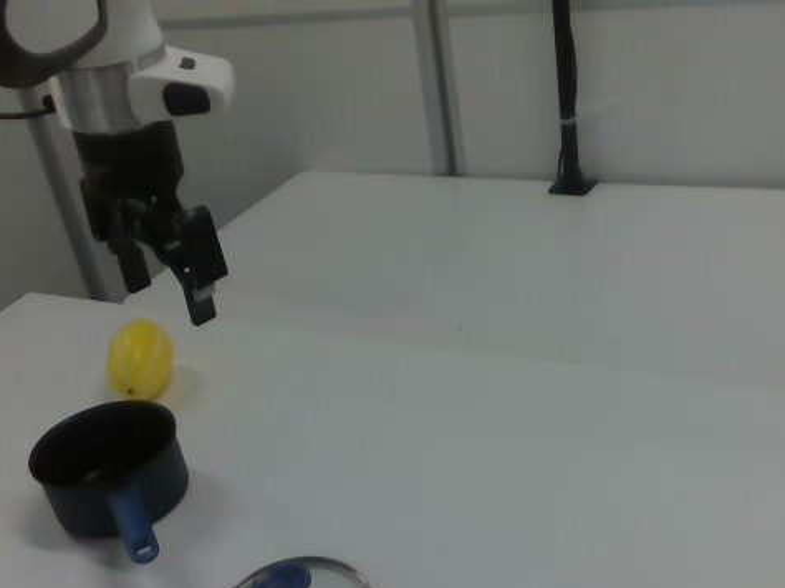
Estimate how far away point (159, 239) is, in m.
0.792
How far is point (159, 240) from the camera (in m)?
0.792
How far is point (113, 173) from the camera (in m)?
0.750
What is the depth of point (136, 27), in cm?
70.4
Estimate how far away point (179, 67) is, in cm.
73.0
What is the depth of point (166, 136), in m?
0.759
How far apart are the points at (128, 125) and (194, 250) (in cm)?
10.3
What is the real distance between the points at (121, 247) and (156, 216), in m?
0.086
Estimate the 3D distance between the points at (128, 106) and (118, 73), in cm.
2.4
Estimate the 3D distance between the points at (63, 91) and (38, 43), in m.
0.092
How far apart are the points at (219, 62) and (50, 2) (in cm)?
15.5
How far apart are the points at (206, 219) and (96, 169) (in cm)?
8.7
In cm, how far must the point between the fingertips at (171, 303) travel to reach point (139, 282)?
4.4
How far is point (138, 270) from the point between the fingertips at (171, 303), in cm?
4.7
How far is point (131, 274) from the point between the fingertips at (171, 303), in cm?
4.7
